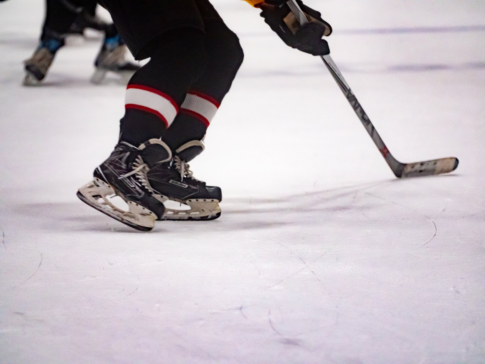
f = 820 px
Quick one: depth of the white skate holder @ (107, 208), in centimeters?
around 255 cm

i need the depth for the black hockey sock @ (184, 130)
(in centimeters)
around 274 cm

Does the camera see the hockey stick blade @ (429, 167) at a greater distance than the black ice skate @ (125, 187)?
yes

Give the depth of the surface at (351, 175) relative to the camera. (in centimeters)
around 321 cm

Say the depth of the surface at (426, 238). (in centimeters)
around 250 cm

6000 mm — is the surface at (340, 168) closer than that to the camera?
yes

